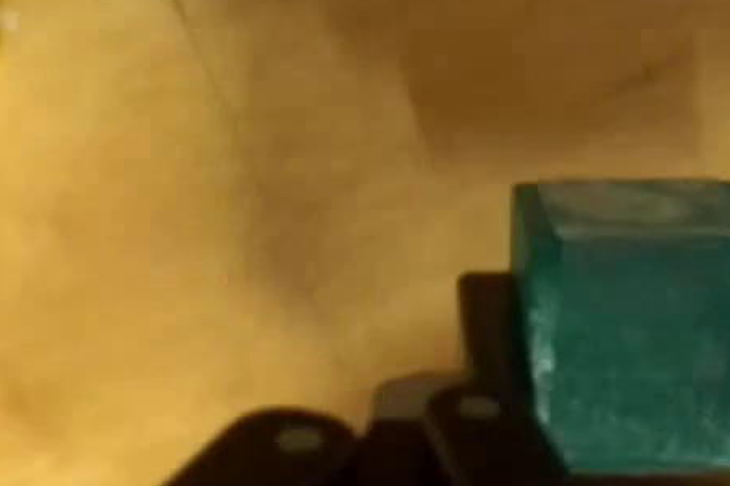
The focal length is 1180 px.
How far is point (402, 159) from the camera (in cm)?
21.2
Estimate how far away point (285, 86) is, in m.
0.203
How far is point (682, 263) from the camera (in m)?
0.146
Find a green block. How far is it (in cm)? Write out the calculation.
Position in the image: (653, 259)
Endpoints: (656, 181), (656, 470)
Size in pixels = 470 - 181 = 289 px
Actual size ≈ 3.9 cm
Depth = focal length × actual size / size in pixels = 1180 × 3.9 / 289 = 15.9 cm
